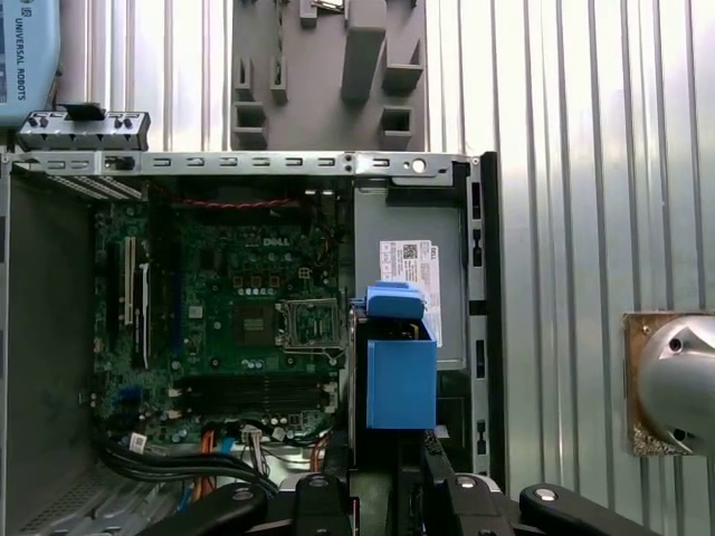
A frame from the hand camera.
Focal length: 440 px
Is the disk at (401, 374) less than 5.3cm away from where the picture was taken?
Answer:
no
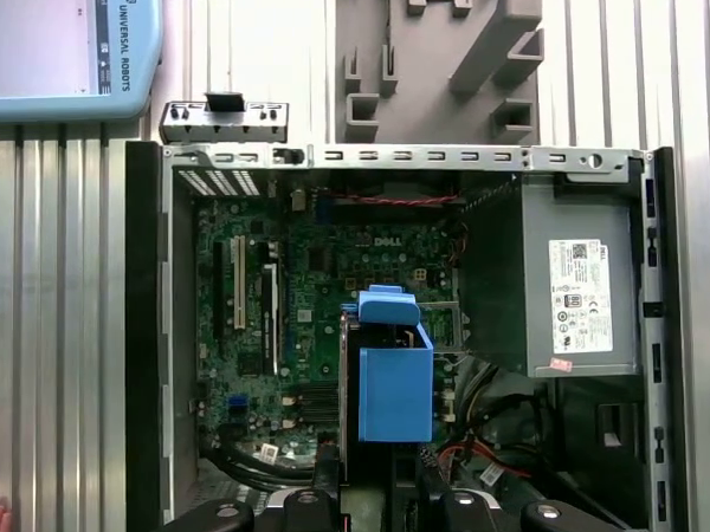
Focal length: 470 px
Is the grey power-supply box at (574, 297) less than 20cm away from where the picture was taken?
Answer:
no
